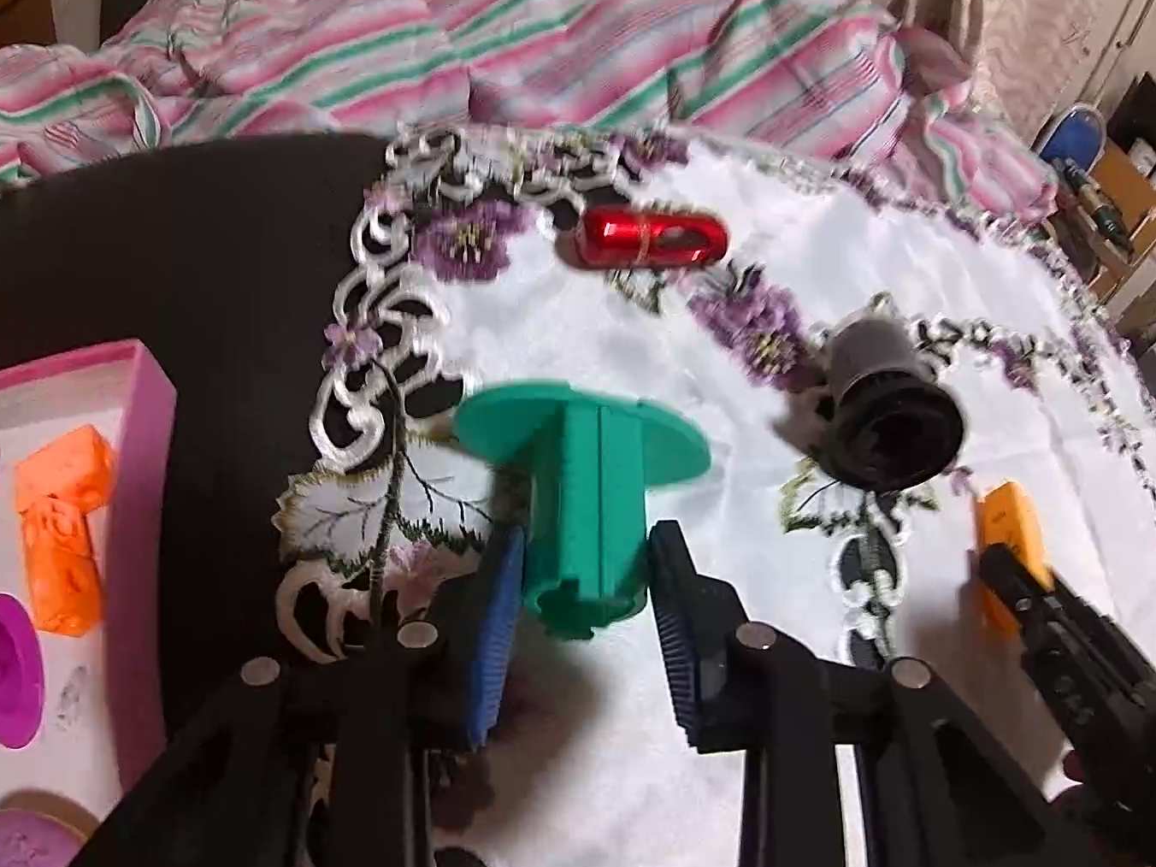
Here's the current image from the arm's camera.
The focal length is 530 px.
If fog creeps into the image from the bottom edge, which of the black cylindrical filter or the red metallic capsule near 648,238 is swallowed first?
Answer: the black cylindrical filter
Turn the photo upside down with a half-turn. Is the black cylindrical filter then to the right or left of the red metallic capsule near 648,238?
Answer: left
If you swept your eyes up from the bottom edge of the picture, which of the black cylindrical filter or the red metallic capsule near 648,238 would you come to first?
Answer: the black cylindrical filter
